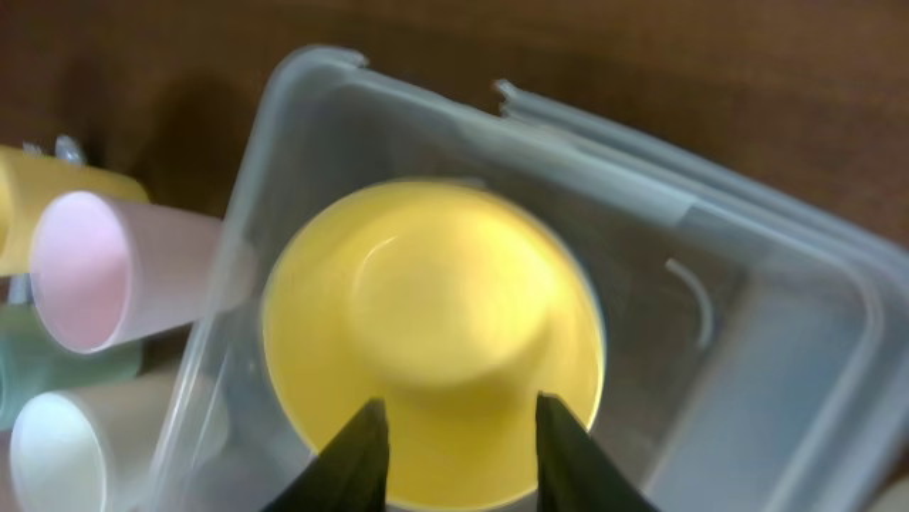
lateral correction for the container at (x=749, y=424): 4.9 inches to the right.
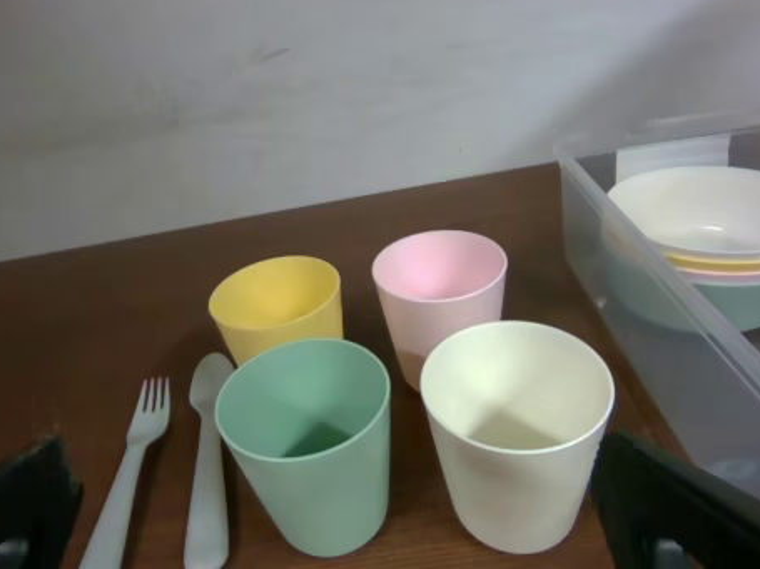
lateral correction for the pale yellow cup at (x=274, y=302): 1.7 inches to the left.
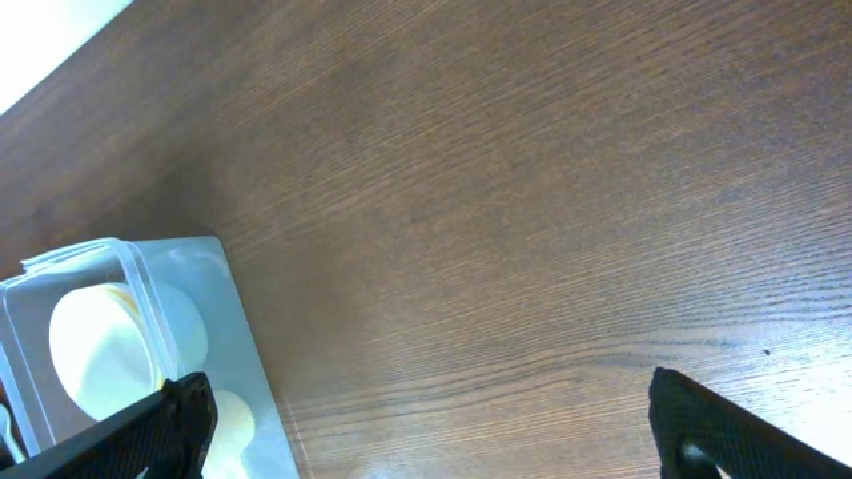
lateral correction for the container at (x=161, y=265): 7.7 inches to the left.
